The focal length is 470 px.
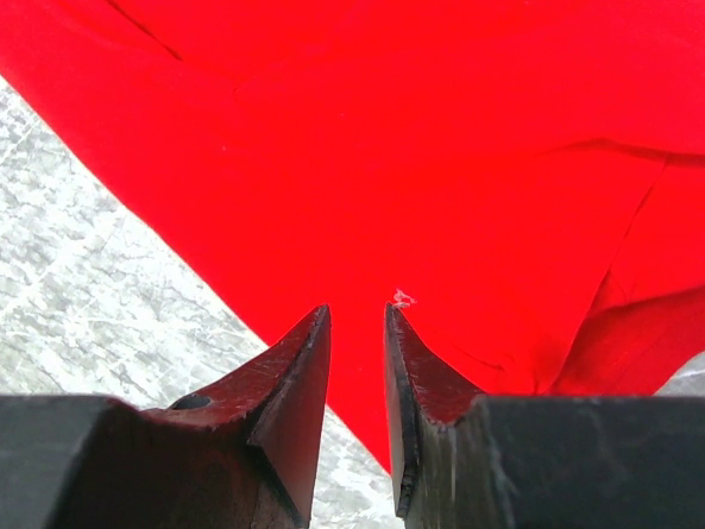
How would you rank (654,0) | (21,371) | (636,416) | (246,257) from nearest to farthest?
1. (636,416)
2. (654,0)
3. (246,257)
4. (21,371)

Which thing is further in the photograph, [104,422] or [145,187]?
[145,187]

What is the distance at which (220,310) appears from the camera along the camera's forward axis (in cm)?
27.5

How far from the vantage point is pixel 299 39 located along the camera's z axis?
0.226 meters

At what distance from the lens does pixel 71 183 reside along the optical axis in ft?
0.955

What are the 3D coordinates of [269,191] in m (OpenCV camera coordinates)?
(-0.042, -0.037, 0.241)

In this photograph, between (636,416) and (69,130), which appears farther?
(69,130)

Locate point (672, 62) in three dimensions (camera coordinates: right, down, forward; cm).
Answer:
(12.8, -8.1, 17.9)

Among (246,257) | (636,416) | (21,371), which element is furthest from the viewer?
(21,371)

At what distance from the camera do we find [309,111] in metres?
0.226

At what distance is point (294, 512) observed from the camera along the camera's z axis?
9.7 centimetres

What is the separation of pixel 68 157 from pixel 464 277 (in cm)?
24.6

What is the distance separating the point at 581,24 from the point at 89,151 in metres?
0.258

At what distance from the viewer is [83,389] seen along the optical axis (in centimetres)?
31.5

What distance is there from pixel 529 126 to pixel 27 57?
27.9 cm

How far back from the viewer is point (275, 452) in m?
0.078

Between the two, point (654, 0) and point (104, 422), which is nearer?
point (104, 422)

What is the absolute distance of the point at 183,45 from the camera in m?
0.248

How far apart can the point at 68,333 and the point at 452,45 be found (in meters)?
0.290

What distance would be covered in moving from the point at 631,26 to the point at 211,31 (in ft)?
0.649

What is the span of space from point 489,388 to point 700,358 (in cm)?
9.7

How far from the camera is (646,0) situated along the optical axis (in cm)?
18.1

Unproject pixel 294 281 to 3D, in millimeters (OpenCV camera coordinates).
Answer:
(-30, 9, 248)
